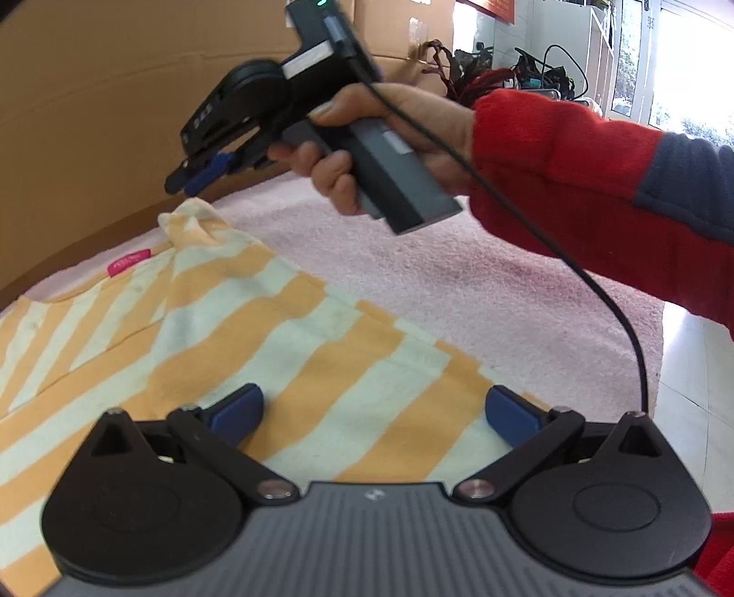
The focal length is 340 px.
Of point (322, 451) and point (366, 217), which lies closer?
point (322, 451)

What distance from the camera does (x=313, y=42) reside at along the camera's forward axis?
14.8 cm

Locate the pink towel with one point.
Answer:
(460, 274)

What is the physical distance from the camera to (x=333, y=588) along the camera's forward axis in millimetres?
36

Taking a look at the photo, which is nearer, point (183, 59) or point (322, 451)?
point (322, 451)

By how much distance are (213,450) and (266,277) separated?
0.151m

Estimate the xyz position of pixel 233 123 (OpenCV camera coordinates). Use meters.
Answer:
(-0.077, -0.100, 0.167)

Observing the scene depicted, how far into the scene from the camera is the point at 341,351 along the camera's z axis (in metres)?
0.167

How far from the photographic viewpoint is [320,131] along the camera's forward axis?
0.597ft

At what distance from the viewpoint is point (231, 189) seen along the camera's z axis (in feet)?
1.204

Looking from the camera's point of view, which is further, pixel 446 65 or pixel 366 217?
pixel 446 65

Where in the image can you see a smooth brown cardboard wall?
(114, 91)

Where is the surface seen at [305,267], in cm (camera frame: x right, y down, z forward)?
(-4.4, -2.2, 24.4)

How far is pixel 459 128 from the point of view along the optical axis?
171 millimetres

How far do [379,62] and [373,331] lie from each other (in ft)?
1.449

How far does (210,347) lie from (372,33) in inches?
18.20

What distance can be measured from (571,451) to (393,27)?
21.99 inches

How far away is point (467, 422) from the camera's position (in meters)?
0.135

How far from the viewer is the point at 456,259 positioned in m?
0.256
